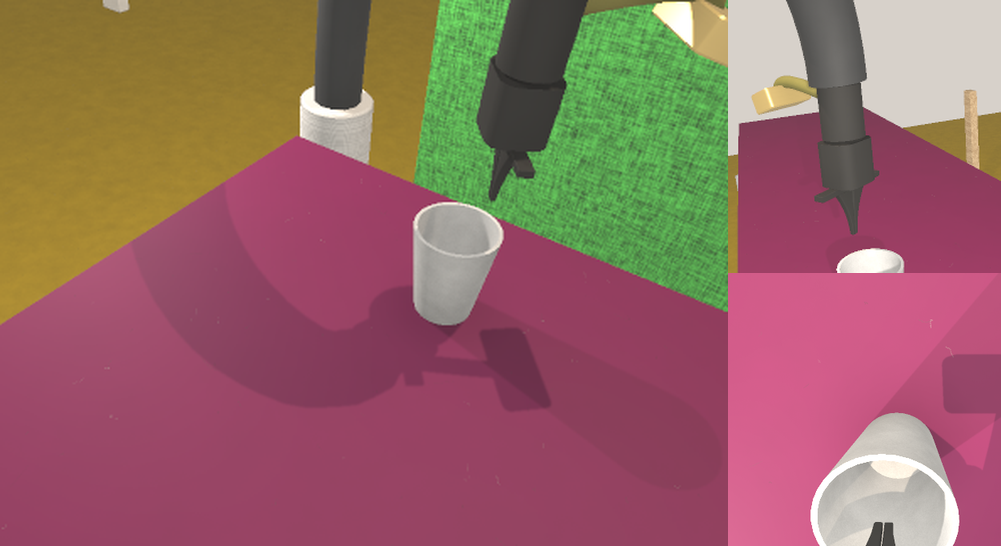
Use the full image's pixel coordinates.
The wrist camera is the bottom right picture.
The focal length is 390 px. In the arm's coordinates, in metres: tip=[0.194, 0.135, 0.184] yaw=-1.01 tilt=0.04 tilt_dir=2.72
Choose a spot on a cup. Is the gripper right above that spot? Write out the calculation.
Cup: at (887, 488)
Spot straight below the gripper: (901, 422)
Offset right in the image ~ -0.008 m
Offset up in the image ~ -0.043 m
Image right, in the arm's axes = (cos(yaw), sin(yaw)) = (cos(-1.01), sin(-1.01)) = (0.532, -0.847)
Image up, in the arm's axes = (-sin(yaw), cos(yaw)) = (0.847, 0.532)
Move = offset right * image right + offset up * image up = -0.008 * (0.532, -0.847) + (-0.043) * (0.847, 0.532) = (-0.041, -0.016) m
Goal = tip + move = (0.194, 0.135) + (-0.041, -0.016) = (0.153, 0.119) m
Distance to move = sqrt((-0.041)**2 + (-0.016)**2) = 0.044 m
Lined up (within 0.02 m)? 0.044 >= 0.02, so no
